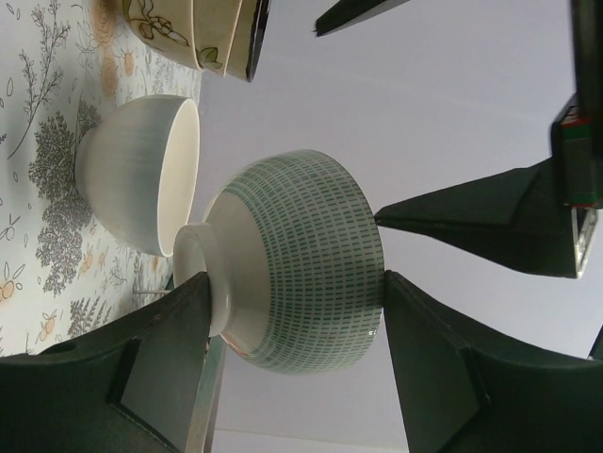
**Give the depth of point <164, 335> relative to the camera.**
9.1 centimetres.

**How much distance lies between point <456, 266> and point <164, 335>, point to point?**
75.7 centimetres.

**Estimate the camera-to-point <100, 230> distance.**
30.3 centimetres.

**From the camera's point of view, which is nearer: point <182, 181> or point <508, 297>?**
Point <182, 181>.

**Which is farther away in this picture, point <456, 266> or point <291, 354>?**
Point <456, 266>.

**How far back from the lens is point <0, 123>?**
17.1 centimetres.

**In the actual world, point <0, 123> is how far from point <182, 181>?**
15.8 centimetres.

